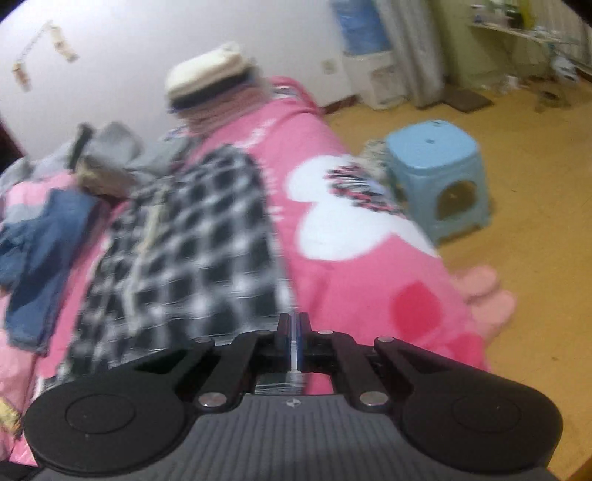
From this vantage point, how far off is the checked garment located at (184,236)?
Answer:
0.378 m.
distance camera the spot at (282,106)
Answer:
0.588 m.
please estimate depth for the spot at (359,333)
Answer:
0.195 m.
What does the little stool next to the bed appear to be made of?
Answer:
It appears to be made of plastic.
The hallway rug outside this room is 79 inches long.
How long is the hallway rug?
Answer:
79 inches
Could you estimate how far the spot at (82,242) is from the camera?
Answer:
0.536 m.
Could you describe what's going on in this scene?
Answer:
A black gripper is held over a bed with a bright pink patterned cover, where several clothes are spread out and others are folded in a stack. Beside the bed are a plastic stool and a pair of pink slippers on a yellowish floor. A water dispenser and a cluttered table can be seen further back.
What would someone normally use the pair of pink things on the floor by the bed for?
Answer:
Wearing on the feet indoors
